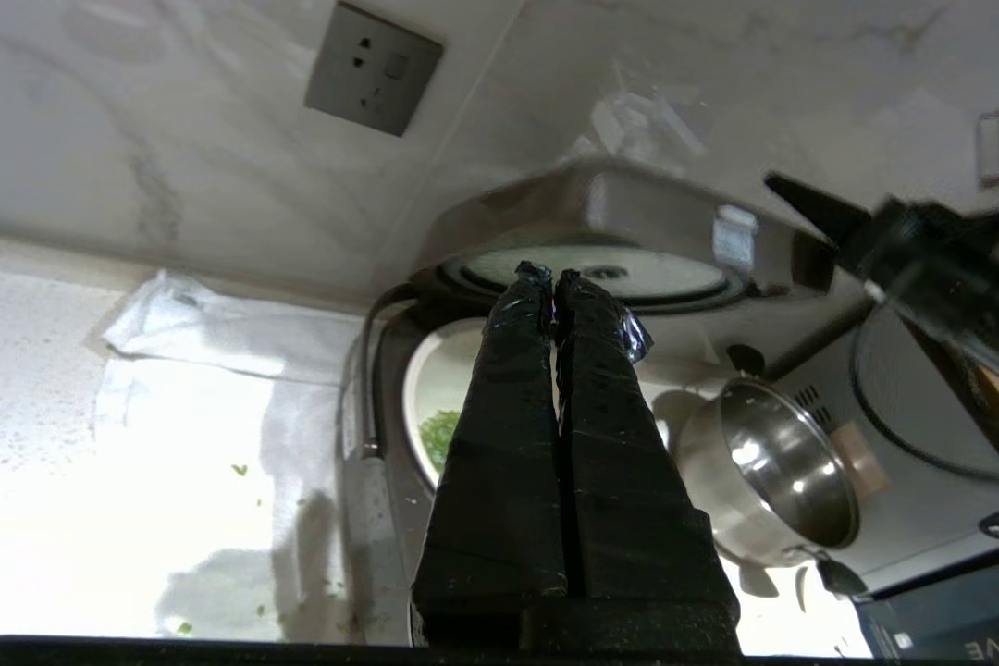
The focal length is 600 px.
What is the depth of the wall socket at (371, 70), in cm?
49.3
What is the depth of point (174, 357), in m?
0.588
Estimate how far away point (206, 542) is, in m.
0.507
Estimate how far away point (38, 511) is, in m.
0.464
